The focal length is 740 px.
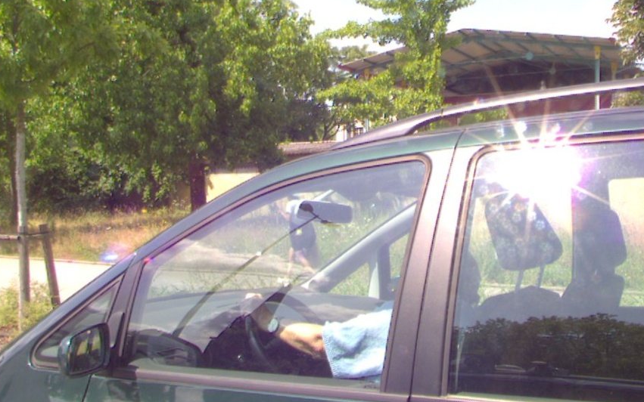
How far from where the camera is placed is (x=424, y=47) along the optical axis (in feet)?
55.1

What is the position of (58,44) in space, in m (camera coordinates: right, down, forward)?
(-2.63, -1.51, 7.53)

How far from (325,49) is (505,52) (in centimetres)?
3380

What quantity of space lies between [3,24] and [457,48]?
1067cm

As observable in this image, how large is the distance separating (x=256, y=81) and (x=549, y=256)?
17570mm

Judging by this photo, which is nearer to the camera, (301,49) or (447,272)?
(447,272)

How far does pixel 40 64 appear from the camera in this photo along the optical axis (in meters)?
7.89

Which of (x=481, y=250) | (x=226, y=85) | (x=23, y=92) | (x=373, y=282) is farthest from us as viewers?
(x=226, y=85)

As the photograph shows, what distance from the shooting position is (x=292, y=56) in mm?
17392

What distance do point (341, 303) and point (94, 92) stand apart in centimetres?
1743

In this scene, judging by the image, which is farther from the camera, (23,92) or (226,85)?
(226,85)

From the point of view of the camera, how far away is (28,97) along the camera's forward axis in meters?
7.65

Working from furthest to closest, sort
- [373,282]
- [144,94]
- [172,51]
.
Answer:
[144,94] > [172,51] > [373,282]

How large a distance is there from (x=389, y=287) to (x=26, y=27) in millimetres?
6581

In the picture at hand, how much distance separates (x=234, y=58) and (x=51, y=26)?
490 inches

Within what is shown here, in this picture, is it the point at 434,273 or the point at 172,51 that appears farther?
the point at 172,51

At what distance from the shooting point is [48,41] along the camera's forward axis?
289 inches

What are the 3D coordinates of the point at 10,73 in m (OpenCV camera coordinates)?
(-2.99, -1.18, 7.23)

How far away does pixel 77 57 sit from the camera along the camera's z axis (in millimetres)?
8252

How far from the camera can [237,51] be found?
1744 centimetres

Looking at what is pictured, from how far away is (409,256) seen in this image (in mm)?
2001

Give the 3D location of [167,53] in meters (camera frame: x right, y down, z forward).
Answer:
(-1.86, -1.71, 9.04)

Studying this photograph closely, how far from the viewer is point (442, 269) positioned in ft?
7.29
